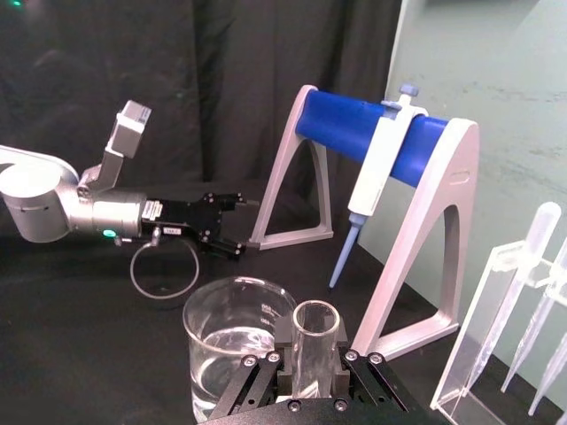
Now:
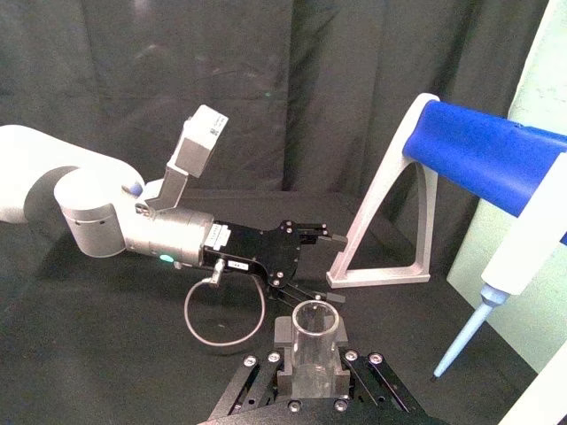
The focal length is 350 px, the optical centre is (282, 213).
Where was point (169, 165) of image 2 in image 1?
[107, 149]
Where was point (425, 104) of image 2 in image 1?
[307, 93]
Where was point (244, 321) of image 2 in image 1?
[182, 284]
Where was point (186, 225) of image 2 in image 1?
[123, 203]
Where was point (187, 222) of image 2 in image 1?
[124, 201]
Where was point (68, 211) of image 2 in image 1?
[14, 199]
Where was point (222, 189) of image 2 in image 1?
[146, 185]
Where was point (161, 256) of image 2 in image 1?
[104, 231]
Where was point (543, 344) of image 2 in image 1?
[428, 280]
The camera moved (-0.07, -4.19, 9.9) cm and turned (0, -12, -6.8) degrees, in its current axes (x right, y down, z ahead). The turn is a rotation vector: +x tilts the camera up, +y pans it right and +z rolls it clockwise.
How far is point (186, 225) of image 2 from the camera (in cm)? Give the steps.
Match in image 1: (123, 203)
Lens distortion: small
With the camera's turn undone = (123, 203) rotated by (0, 12, 6.8) degrees = (207, 190)
Parallax in y = 190 − 225 = -35 px
Pixels from centre = 190 − 213 = -23 px
Depth = (focal length × move down − pixels from centre × move ahead) ÷ parallax = (350 × (-4.19) − (-23) × 9.9) ÷ (-35) = (-1466.5 − (-227.7)) ÷ (-35) = -1238.8 ÷ (-35) = 35.4 cm
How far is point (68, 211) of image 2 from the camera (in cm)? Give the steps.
Match in image 1: (14, 199)
Lens distortion: small
With the camera's turn undone = (14, 199) rotated by (0, 12, 6.8) degrees = (118, 177)
Parallax in x = 118 − 68 = 50 px
Pixels from centre = 118 − 282 = -164 px
Depth = (focal length × move right − pixels from centre × move ahead) ÷ parallax = (350 × (-0.07) − (-164) × 9.9) ÷ 50 = (-24.5 − (-1623.6)) ÷ 50 = 1599.1 ÷ 50 = 32.0 cm
